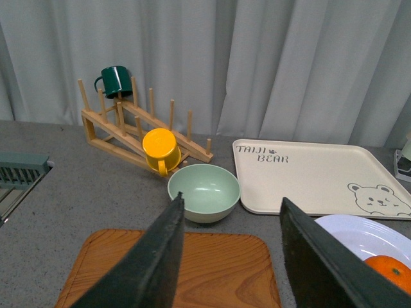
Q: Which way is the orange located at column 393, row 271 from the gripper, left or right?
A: Right, I think.
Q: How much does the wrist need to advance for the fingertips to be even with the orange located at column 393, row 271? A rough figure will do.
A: I'd say 14 cm.
